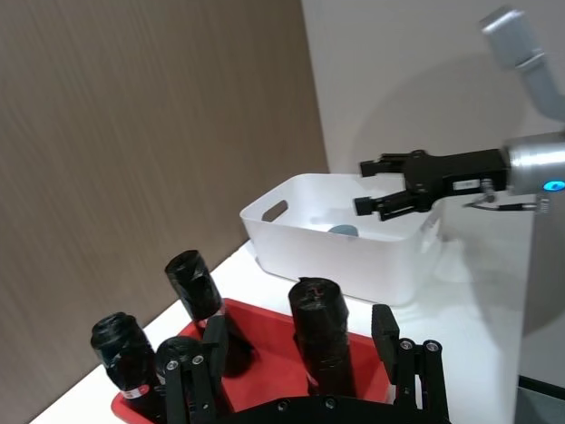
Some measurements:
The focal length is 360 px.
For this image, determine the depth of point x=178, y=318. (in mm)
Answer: 577 mm.
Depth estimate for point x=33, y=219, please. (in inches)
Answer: 17.0 in.
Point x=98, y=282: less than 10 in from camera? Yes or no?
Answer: No.
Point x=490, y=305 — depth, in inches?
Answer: 18.4 in.
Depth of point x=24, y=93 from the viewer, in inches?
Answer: 16.2 in.
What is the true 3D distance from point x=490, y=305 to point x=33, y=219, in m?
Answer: 0.587 m.
